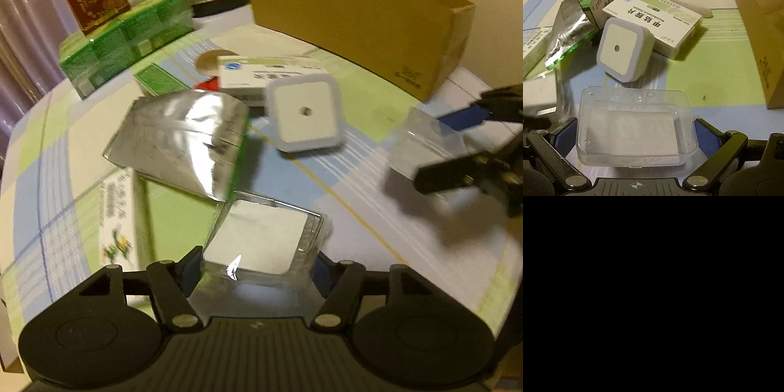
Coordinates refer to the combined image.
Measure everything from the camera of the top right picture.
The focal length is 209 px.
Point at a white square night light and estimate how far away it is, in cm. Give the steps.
Location: (624, 49)
Edge pixels: (616, 79), (632, 23)
Size in the image = √((632 − 616)² + (79 − 23)²) = 58 px
Real size ≈ 6.3 cm
Distance = focal length × real size / size in the image = 209 × 6.3 / 58 = 22.7 cm
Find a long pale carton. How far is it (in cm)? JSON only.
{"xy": [526, 51], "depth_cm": 30.2}
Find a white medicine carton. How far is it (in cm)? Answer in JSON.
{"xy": [651, 21], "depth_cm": 26.2}
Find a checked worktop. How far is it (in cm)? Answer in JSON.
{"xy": [706, 79], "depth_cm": 22.7}
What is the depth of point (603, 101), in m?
0.141
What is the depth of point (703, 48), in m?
0.256
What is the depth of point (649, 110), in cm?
13.9
